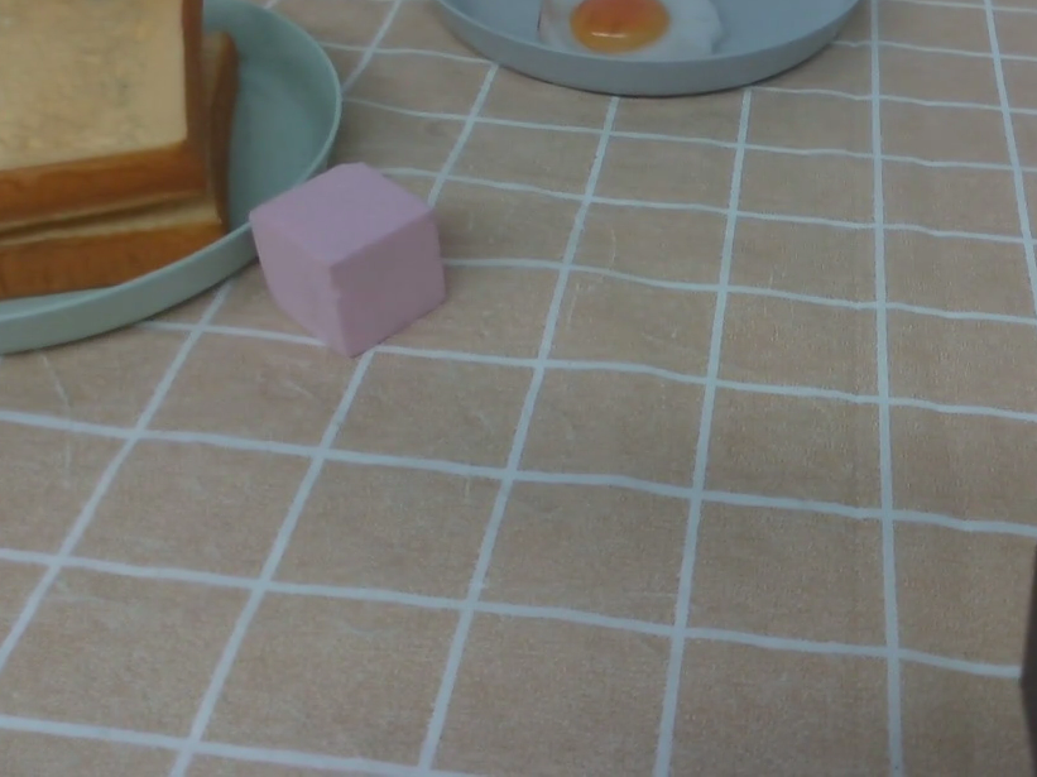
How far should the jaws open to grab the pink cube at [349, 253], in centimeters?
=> About 5.2 centimeters, judging by the image.
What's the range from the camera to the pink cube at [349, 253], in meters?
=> Estimated at 0.297 meters.
